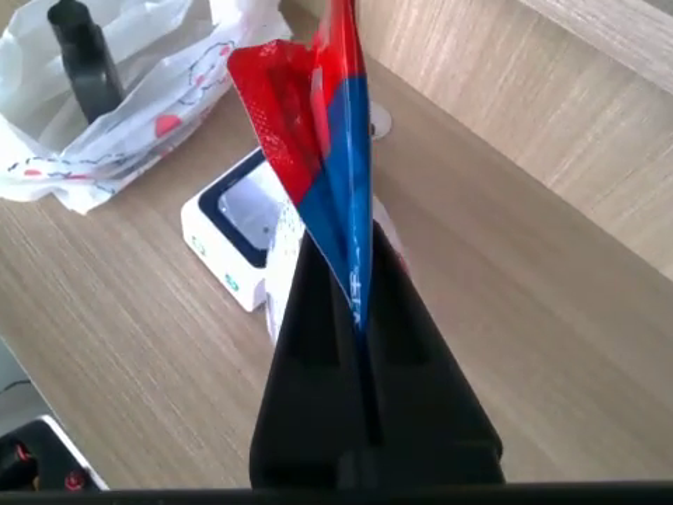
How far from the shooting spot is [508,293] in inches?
17.16

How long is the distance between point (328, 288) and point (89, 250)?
36.3cm

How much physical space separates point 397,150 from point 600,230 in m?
0.22

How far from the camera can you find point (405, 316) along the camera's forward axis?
0.09 m

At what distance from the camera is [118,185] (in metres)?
0.40

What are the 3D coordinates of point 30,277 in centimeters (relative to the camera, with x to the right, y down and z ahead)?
(-26.0, 2.1, 36.6)

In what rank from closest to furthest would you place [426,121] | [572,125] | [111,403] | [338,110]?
[338,110]
[111,403]
[572,125]
[426,121]

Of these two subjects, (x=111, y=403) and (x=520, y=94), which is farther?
(x=520, y=94)

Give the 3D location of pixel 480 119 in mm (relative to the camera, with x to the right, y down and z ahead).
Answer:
(146, -137, 484)

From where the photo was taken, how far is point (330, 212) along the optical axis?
91 mm

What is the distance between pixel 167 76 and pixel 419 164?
261 millimetres

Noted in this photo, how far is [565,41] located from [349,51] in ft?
1.19

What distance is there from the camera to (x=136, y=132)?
0.39 meters

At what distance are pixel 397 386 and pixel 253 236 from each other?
287 mm

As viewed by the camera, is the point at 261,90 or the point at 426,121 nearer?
the point at 261,90

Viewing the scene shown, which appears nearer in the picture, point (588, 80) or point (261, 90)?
point (261, 90)

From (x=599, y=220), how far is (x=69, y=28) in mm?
497

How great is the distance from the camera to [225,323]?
378mm

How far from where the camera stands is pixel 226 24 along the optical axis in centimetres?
42.3

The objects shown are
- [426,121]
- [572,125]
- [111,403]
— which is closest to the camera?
[111,403]

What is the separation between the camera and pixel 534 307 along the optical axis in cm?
43.4

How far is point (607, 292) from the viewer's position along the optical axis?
452mm

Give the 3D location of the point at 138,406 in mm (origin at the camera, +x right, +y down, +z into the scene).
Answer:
(-153, 118, 339)
